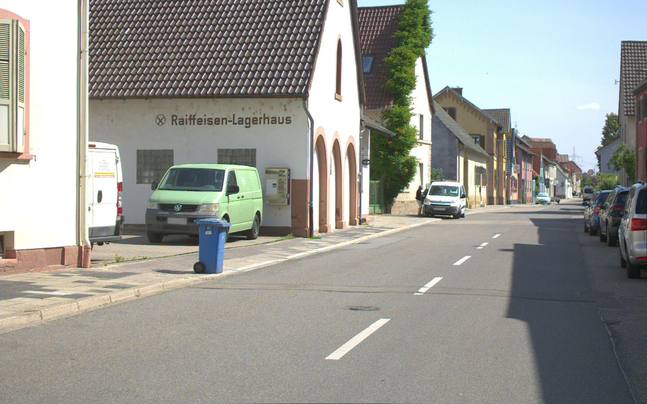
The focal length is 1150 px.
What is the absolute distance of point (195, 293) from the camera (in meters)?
16.2

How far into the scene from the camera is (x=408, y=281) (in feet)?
60.3

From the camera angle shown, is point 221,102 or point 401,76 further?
point 401,76

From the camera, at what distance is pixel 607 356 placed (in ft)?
35.3

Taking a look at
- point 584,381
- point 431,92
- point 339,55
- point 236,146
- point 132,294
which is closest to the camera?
point 584,381

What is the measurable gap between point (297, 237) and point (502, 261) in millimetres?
9251

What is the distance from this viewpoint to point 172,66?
34.0 metres

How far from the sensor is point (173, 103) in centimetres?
3390

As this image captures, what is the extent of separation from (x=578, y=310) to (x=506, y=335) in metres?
3.19

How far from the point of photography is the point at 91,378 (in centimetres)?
893

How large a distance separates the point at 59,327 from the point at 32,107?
5.63 meters

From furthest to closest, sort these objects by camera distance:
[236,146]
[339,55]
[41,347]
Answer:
[339,55] → [236,146] → [41,347]

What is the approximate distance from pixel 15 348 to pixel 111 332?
145cm

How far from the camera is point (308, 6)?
34.8m

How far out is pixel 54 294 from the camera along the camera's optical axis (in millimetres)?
14820

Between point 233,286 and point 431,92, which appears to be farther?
point 431,92

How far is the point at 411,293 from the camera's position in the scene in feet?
54.0

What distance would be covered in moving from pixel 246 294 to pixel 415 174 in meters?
41.5

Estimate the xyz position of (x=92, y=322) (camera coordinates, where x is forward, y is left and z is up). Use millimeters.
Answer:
(12702, 2516, -1364)

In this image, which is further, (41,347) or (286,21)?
(286,21)

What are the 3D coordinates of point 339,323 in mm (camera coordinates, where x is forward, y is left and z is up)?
(12768, -196, -1374)

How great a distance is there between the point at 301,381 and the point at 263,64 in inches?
971

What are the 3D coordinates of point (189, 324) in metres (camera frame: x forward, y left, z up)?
(12.54, 1.43, -1.36)
